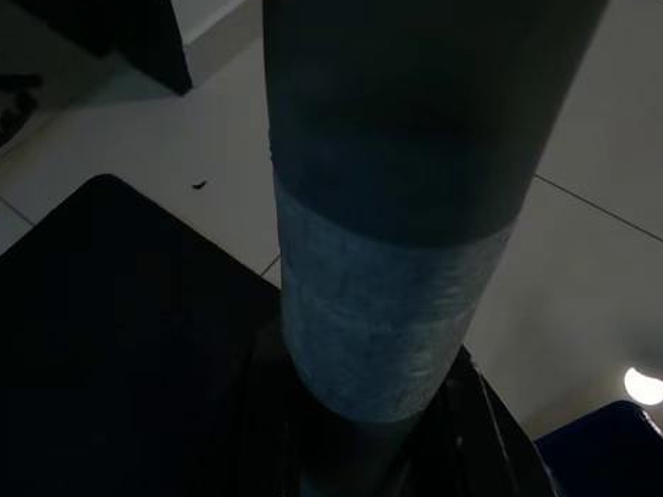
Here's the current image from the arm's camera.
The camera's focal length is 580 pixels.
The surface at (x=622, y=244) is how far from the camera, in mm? Approximately 888mm.
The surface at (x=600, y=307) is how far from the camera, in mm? Approximately 847mm.
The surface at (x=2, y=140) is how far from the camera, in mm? Approximately 1012mm.
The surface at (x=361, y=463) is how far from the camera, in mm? Approximately 77mm.
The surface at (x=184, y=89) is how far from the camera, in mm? Approximately 1062mm.
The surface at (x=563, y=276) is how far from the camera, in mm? Approximately 868mm.
